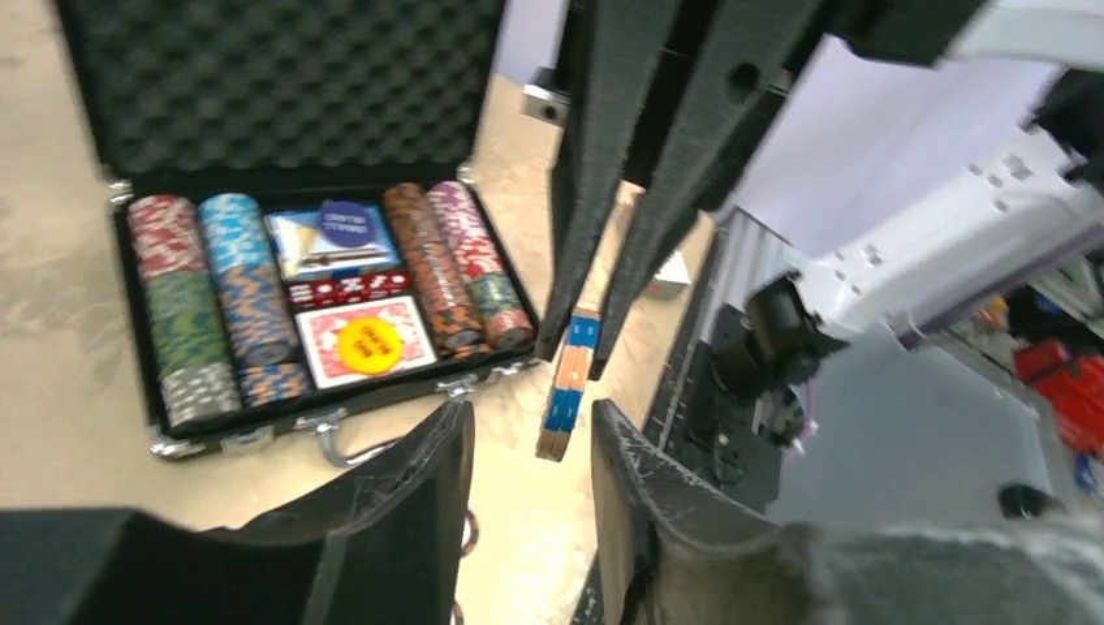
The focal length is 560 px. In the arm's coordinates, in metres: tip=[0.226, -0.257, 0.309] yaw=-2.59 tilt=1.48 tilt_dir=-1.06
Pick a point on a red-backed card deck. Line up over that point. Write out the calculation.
Red-backed card deck: pixel (319, 322)
Where the gripper would land: (531, 412)
Offset right in the picture: about -0.082 m
Offset up in the picture: about 0.185 m
Picture right, in the arm's axes = (cos(yaw), sin(yaw)) = (cos(-2.59), sin(-2.59)) = (-0.852, -0.524)
Picture up, in the arm's axes = (-sin(yaw), cos(yaw)) = (0.524, -0.852)
Move = offset right * picture right + offset up * picture up = -0.082 * (-0.852, -0.524) + 0.185 * (0.524, -0.852) = (0.167, -0.115) m
New position = tip + move = (0.226, -0.257) + (0.167, -0.115) = (0.393, -0.372) m
Distance to move = sqrt(0.167^2 + (-0.115)^2) = 0.203 m
Already lined up (within 0.02 m)? 0.203 >= 0.02, so no
